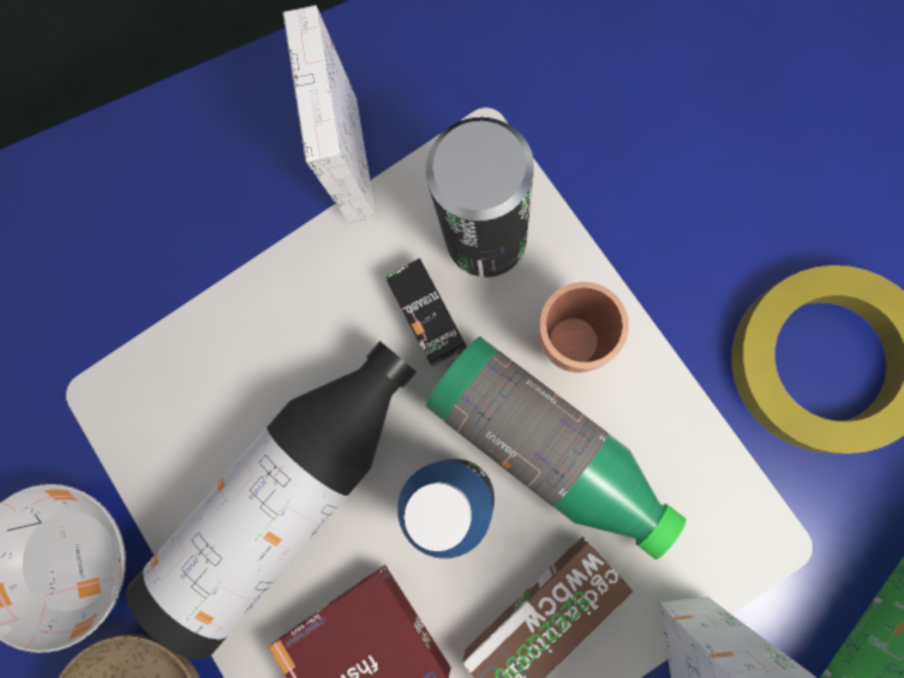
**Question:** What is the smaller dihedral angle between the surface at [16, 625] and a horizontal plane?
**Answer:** Around 56°

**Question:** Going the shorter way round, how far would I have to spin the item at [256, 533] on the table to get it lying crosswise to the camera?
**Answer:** Around 49°

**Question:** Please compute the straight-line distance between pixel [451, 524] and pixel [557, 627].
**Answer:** Around 5.2 inches

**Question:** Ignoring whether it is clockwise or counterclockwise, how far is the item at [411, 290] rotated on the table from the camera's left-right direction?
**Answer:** Around 62°

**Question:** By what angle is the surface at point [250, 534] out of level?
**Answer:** Around 15°

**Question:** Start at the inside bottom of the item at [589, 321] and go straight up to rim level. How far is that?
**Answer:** Around 2.6 inches

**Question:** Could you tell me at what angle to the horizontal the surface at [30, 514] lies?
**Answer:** Around 48°

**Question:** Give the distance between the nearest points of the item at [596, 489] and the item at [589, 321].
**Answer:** Around 0.5 inches

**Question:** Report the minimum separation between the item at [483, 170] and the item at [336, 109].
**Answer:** Around 1.9 inches

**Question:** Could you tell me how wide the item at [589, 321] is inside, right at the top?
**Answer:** Around 1.6 inches

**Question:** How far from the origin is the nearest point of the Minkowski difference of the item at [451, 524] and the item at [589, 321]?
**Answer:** Around 3.0 inches

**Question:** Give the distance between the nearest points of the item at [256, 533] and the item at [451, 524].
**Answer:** Around 1.1 inches

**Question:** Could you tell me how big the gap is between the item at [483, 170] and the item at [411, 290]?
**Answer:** Around 0.7 inches

